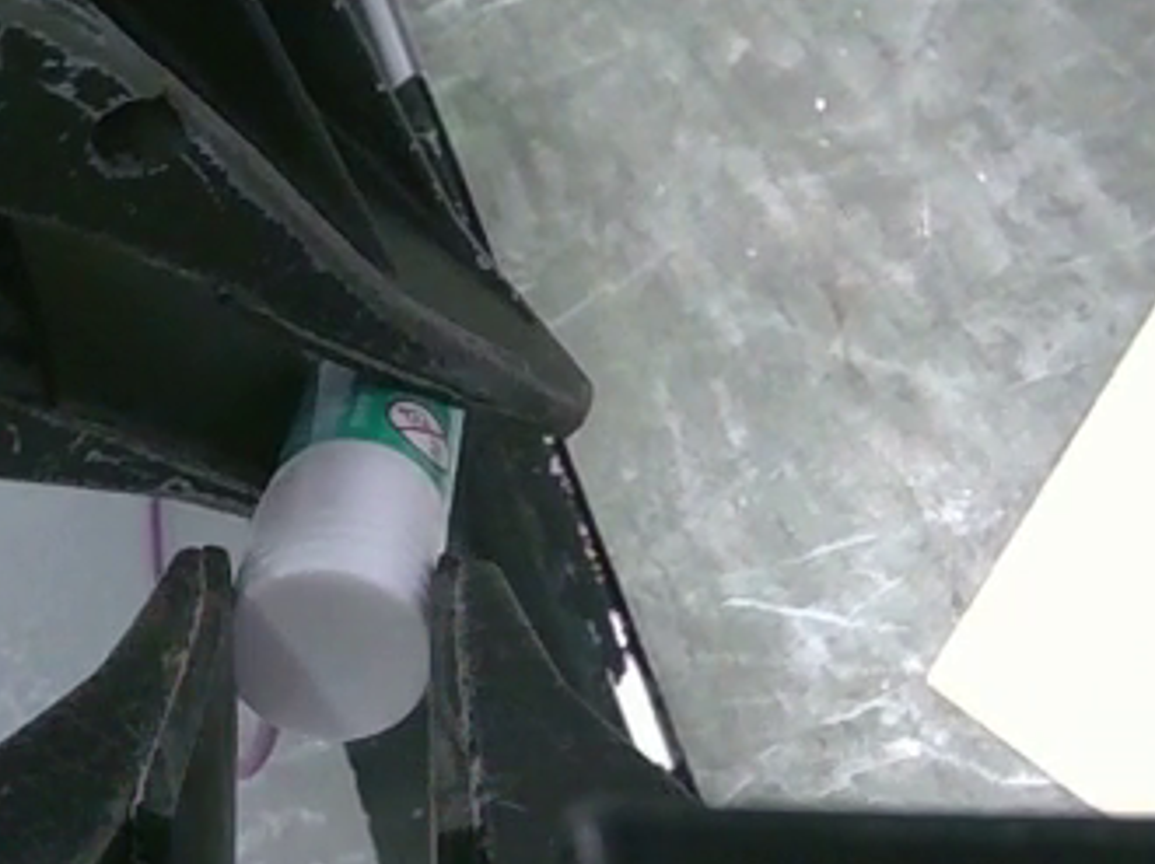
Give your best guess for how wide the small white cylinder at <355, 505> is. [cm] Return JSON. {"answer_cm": 1.7}
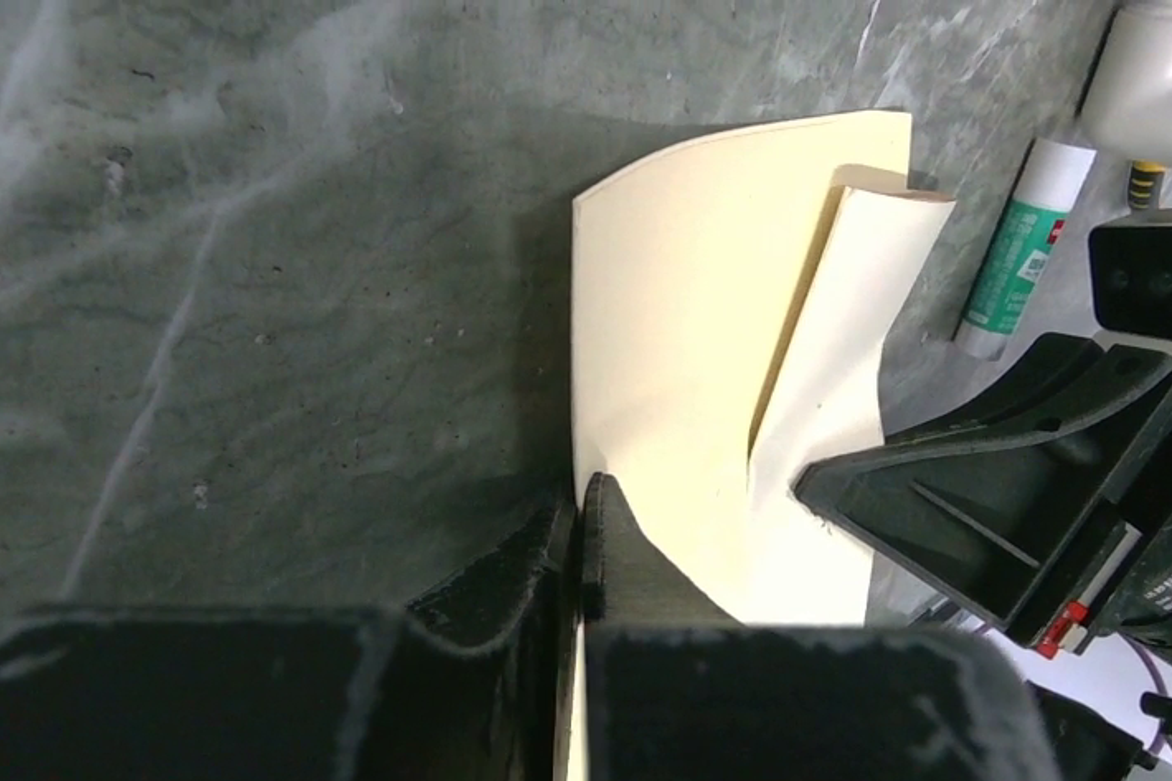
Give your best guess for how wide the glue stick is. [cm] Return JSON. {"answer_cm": 1.9}
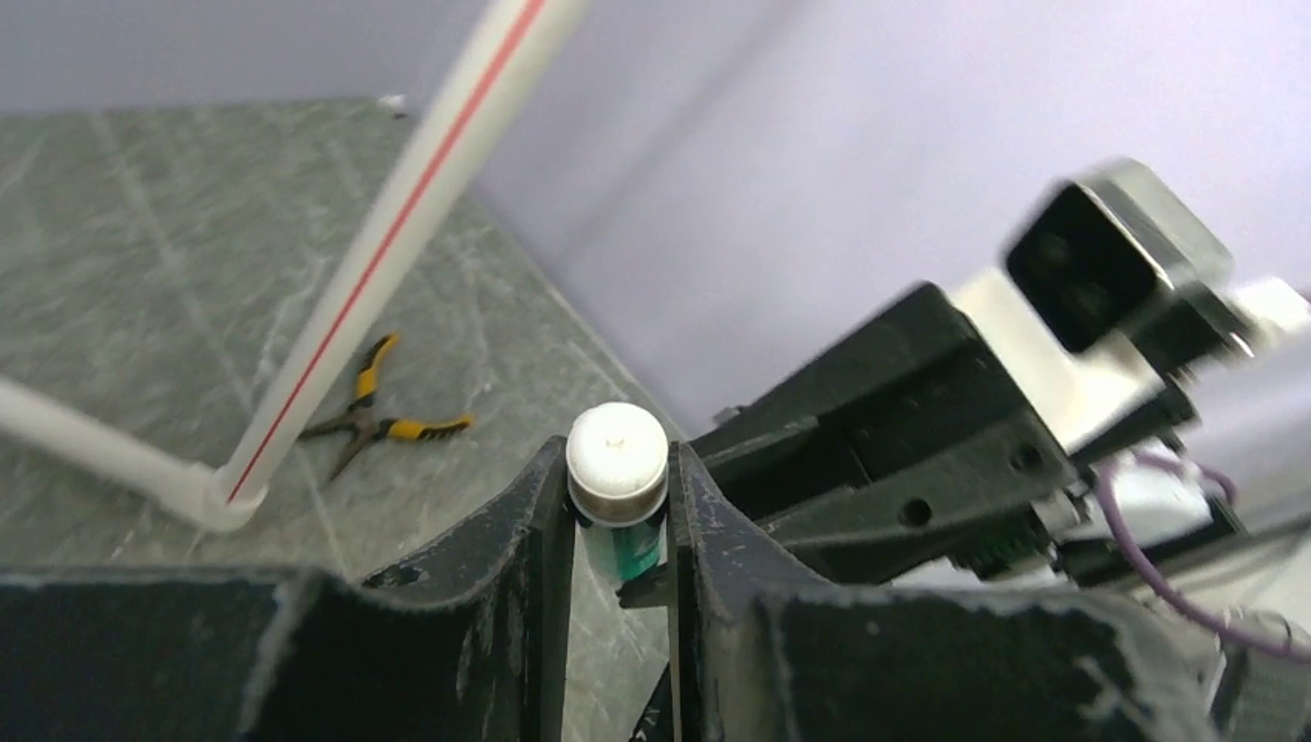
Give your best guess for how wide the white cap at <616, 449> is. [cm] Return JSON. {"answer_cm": 1.8}
